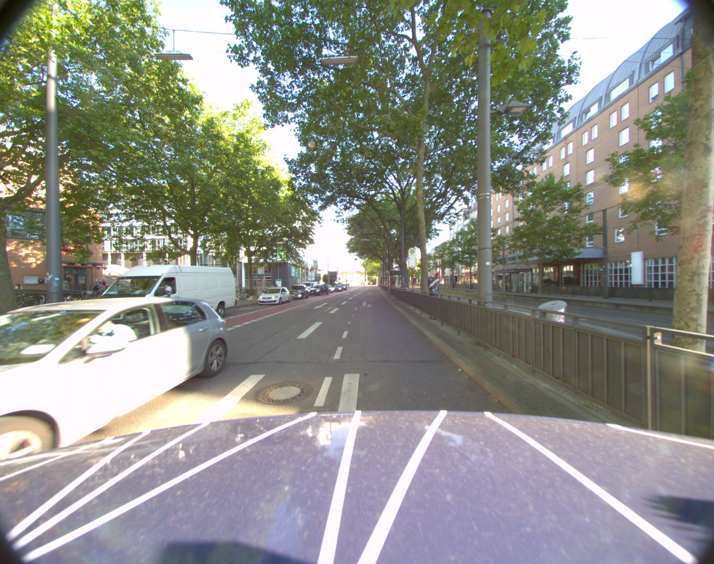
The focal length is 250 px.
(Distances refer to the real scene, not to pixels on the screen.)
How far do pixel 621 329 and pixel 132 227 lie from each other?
1289 inches

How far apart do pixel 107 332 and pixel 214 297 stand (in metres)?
9.96

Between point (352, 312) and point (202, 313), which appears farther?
point (352, 312)

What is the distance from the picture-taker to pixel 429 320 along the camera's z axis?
31.6 feet

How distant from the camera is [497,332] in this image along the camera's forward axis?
14.2 feet

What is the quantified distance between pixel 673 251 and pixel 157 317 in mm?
39093

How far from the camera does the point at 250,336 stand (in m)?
8.45

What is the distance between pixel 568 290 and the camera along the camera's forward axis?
21.4 metres

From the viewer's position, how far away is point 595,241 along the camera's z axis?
3239cm

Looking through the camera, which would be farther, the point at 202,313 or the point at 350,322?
the point at 350,322

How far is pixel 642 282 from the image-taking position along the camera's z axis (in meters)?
26.8

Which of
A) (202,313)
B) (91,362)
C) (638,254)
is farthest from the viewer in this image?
(638,254)

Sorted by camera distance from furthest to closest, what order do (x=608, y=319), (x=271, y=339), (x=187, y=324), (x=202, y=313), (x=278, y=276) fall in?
(x=278, y=276) → (x=608, y=319) → (x=271, y=339) → (x=202, y=313) → (x=187, y=324)

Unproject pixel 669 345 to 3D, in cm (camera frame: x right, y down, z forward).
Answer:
(822, 166, 658)

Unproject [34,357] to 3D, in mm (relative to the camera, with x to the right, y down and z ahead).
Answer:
(-3883, 913, 3048)

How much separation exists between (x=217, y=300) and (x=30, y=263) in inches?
1268

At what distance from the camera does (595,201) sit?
32439 millimetres

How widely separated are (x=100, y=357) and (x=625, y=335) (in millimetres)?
12103

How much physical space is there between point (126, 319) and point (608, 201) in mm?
44473

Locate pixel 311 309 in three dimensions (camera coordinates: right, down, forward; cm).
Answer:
(-309, 183, 1711)

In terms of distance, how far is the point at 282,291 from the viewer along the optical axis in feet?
76.4

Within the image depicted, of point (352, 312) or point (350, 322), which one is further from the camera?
point (352, 312)

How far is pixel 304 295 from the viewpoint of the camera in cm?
2854
